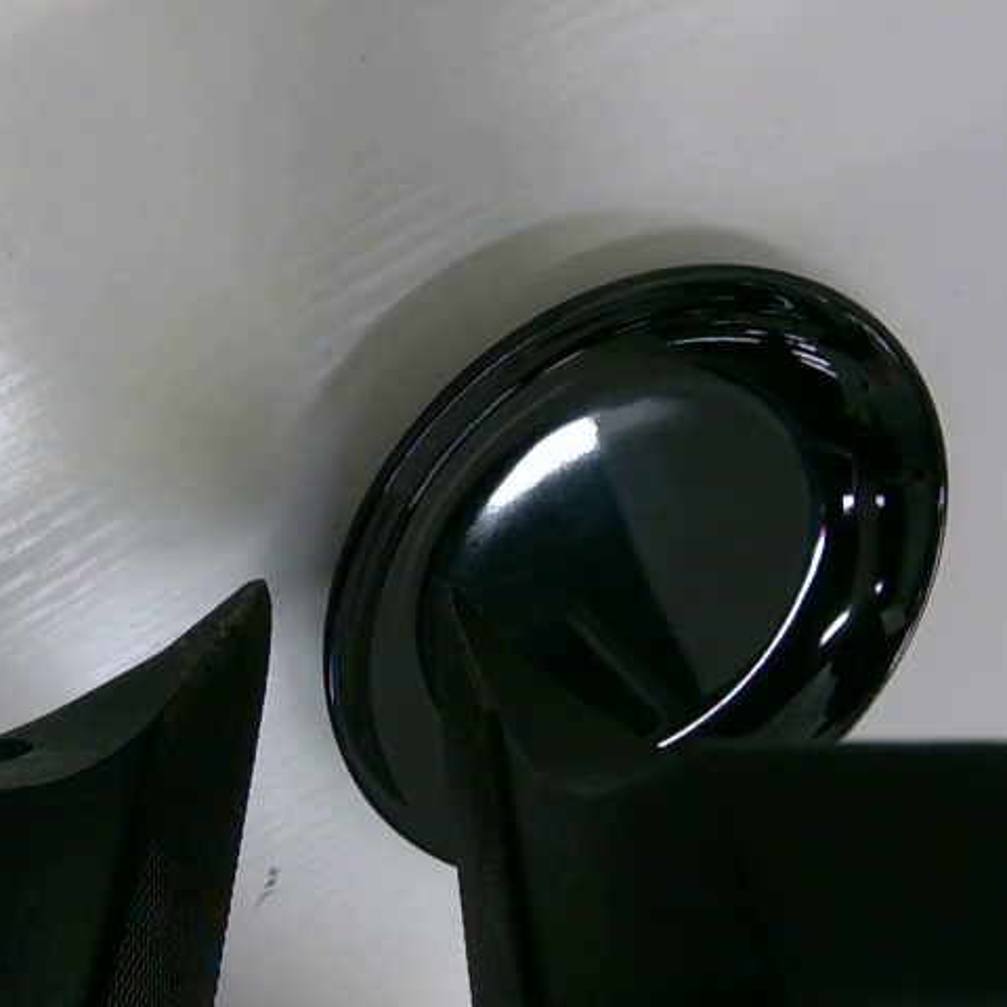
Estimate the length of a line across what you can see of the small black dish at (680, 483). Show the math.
Real size ≈ 14.7 cm
Opposite edges: (325, 637), (941, 442)
Apparent size = √((941 - 325)² + (637 - 442)²) = 646 px
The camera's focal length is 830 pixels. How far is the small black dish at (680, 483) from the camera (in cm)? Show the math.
Depth = focal length · real size / apparent size = 830 · 14.7 / 646 = 18.9 cm
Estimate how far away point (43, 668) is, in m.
0.164
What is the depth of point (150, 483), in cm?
15.6
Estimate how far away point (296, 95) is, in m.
0.137
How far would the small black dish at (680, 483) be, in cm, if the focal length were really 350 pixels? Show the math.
Depth = focal length · real size / apparent size = 350 · 14.7 / 646 = 8.0 cm
